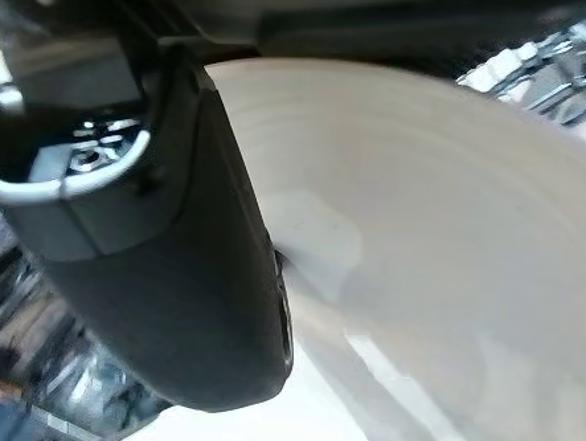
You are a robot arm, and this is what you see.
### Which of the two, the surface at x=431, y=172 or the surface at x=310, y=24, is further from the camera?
The surface at x=431, y=172

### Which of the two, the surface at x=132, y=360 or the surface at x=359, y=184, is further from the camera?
The surface at x=359, y=184

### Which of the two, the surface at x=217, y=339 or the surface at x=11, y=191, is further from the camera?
The surface at x=217, y=339

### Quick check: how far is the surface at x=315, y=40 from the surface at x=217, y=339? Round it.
About 5 cm

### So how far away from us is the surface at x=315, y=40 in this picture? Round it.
About 5 cm

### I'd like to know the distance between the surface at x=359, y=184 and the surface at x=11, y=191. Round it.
About 7 cm

